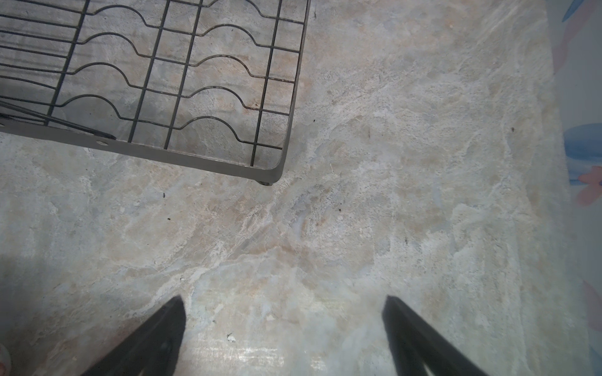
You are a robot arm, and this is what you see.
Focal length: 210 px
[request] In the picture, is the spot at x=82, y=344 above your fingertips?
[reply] No.
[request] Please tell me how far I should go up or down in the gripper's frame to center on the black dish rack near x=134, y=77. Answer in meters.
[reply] You'd move 0.085 meters up.
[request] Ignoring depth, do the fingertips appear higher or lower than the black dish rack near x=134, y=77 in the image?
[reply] In the image, the fingertips appear lower than the black dish rack near x=134, y=77.
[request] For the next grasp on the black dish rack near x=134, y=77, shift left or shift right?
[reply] Left!
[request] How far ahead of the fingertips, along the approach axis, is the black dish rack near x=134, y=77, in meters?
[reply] About 0.212 meters along the axis.
